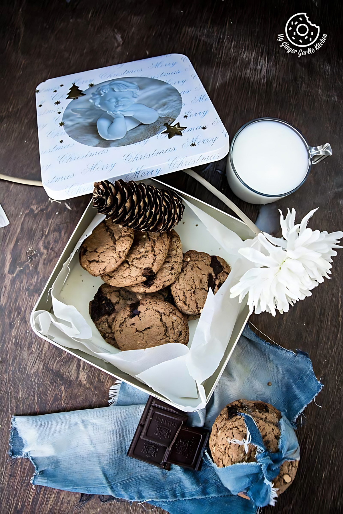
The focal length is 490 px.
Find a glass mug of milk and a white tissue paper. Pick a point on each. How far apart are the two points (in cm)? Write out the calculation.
Glass mug of milk: pixel (270, 161), depth ≈ 48.7 cm
White tissue paper: pixel (163, 359), depth ≈ 47.8 cm
Gap across the image ≈ 22.3 cm
Depth gap = 48.7 - 47.8 = 0.9 cm
Straight-line distance = sqrt(gap across the image^2 + depth gap^2) = sqrt(22.3^2 + 0.9^2) = 22.3 cm
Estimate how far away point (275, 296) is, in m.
0.446
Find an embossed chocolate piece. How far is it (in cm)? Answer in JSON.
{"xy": [167, 438], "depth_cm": 50.8}
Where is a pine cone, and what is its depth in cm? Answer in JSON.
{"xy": [138, 205], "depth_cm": 44.4}
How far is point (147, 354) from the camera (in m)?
0.475
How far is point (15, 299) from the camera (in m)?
0.530
